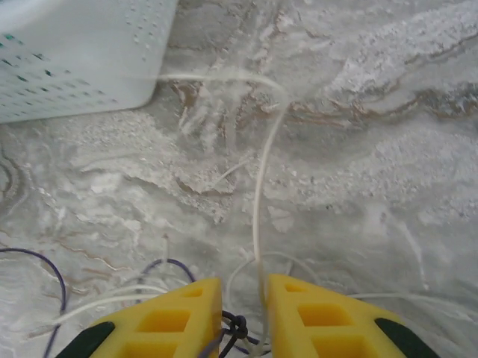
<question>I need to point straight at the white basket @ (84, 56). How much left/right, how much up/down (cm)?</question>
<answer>8.2 cm to the left, 6.6 cm up</answer>
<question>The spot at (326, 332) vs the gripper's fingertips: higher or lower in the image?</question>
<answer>lower</answer>
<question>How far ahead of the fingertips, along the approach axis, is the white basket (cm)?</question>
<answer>9.5 cm</answer>
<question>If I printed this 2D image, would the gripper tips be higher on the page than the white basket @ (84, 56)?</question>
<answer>no</answer>
